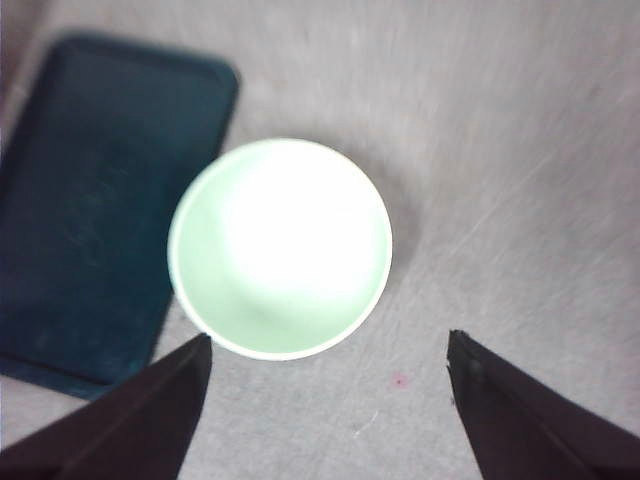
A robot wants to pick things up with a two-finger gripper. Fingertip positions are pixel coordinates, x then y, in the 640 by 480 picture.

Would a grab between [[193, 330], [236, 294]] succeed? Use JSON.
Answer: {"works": true}

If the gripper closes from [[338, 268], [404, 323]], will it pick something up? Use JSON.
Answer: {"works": true}

